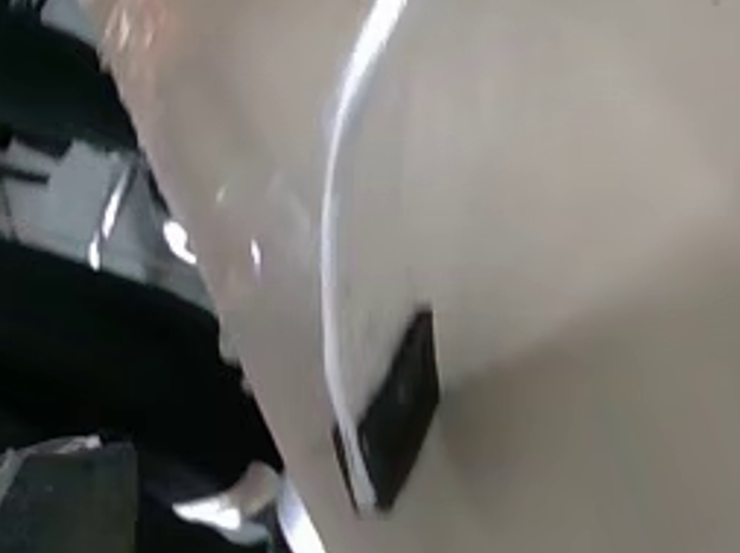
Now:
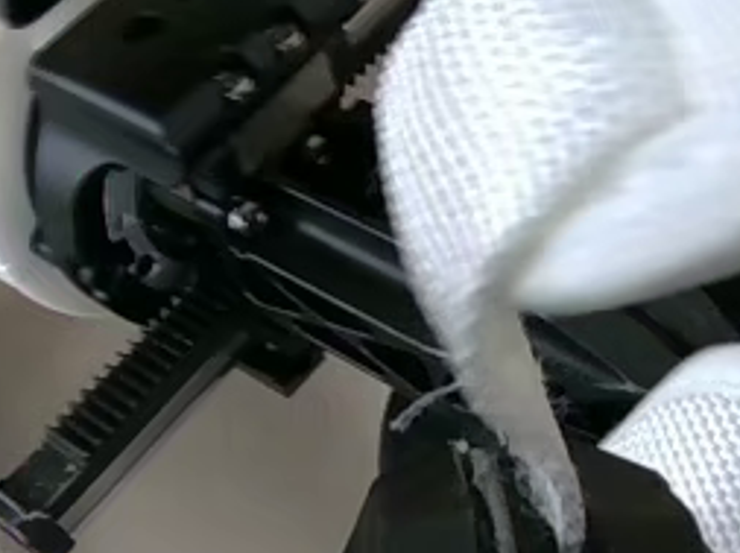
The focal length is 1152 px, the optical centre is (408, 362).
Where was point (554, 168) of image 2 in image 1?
out of view
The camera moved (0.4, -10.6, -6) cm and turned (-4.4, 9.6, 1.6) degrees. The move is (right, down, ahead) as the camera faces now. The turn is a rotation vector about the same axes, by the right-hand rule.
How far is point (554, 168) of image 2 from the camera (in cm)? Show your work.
In image 1: out of view, so can't triangulate
Estimated depth ≈ 6.3 cm
